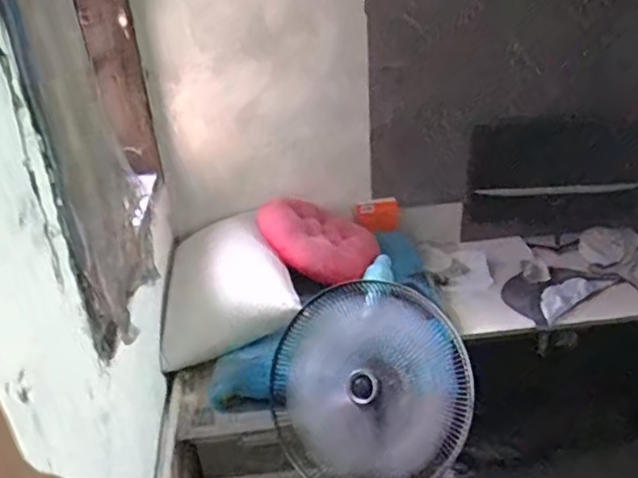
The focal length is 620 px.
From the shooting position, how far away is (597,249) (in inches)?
68.54

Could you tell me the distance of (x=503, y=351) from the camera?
1.731 metres

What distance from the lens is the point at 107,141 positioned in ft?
3.336

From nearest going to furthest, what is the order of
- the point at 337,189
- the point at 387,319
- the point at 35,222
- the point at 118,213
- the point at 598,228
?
the point at 35,222 → the point at 118,213 → the point at 387,319 → the point at 598,228 → the point at 337,189

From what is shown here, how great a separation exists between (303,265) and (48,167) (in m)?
0.860

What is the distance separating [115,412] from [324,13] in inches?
45.10

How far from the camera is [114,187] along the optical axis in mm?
1050

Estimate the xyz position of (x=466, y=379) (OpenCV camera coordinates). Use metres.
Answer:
(0.287, 0.274, 1.211)

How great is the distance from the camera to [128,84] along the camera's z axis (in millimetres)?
1613

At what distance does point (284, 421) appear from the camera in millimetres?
1339

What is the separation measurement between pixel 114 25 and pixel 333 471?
1176mm

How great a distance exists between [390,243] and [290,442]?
0.834 metres

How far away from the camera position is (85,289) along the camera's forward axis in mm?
942

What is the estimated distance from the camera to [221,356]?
58.64 inches

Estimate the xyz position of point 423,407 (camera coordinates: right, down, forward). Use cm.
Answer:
(21.1, 34.0, 125.6)

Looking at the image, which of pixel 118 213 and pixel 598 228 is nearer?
pixel 118 213

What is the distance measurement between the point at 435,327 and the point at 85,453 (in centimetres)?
68.4

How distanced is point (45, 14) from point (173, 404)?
35.96 inches

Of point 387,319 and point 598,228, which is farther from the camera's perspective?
point 598,228

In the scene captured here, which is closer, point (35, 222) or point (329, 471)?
point (35, 222)

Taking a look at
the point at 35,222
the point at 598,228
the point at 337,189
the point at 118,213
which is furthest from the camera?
the point at 337,189

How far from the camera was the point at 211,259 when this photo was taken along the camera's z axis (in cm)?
151.5

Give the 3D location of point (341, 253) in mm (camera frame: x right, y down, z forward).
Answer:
(59, 39, 1642)
